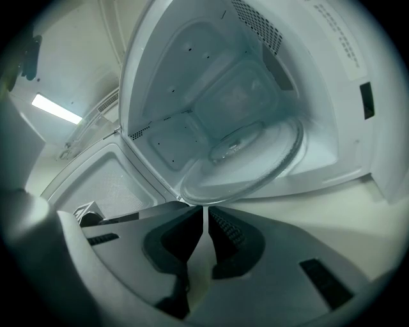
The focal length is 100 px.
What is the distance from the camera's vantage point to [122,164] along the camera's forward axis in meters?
0.17

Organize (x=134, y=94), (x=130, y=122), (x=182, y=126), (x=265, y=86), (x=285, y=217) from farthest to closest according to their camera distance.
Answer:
1. (x=182, y=126)
2. (x=265, y=86)
3. (x=130, y=122)
4. (x=134, y=94)
5. (x=285, y=217)

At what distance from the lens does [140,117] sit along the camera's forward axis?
165mm

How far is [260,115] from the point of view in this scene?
245mm

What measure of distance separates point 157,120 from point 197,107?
162 mm

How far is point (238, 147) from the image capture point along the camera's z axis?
18.9 centimetres

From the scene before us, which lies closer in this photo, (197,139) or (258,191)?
(258,191)

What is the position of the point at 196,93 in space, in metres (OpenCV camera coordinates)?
(-0.031, -0.214, 0.265)

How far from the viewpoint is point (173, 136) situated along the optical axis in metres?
0.28

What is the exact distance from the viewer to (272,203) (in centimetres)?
10.0

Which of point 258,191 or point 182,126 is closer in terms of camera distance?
point 258,191

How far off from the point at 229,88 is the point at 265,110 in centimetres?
12.2

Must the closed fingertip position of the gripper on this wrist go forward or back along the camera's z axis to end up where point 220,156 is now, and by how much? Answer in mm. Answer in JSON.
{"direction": "forward", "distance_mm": 108}

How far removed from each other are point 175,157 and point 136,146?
106 mm

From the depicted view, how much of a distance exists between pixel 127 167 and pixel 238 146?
0.24m

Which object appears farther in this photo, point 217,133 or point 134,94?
point 217,133

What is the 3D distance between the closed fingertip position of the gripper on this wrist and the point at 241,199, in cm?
7.0

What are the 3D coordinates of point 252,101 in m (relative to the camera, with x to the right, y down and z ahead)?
(0.131, -0.171, 0.235)

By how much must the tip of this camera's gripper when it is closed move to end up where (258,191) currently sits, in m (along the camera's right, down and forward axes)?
(0.062, -0.021, -0.014)

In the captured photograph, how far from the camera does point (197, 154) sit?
325 mm

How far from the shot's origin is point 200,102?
1.023 ft

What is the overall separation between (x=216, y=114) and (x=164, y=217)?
1.081ft

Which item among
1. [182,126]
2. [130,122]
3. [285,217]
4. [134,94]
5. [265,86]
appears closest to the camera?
[285,217]

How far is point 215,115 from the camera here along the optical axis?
321 mm

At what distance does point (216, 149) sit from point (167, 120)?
0.574ft

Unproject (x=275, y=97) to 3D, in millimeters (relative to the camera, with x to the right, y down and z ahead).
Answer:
(180, -163, 192)

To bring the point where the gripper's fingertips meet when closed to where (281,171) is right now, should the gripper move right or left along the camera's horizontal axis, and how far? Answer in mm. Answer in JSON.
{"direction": "right", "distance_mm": 75}
